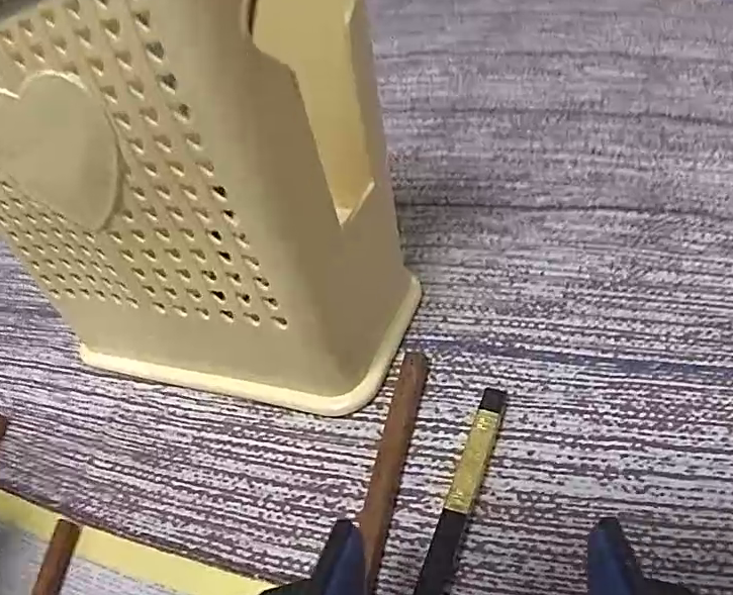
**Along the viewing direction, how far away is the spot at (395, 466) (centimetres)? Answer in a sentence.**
The distance between the lens and the spot at (395, 466) is 16.4 centimetres.

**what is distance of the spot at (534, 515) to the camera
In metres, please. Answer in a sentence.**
From where the picture was taken, the spot at (534, 515) is about 0.146 metres away.

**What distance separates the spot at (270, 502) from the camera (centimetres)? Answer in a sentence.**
The range from the camera to the spot at (270, 502) is 16.8 centimetres.

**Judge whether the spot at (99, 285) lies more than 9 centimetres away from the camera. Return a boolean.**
True

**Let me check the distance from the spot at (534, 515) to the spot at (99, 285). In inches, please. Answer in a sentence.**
The 3D distance between the spot at (534, 515) and the spot at (99, 285) comes to 5.9 inches.

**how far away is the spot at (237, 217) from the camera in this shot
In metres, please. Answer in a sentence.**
Along the camera's viewing axis, the spot at (237, 217) is 0.141 metres out.

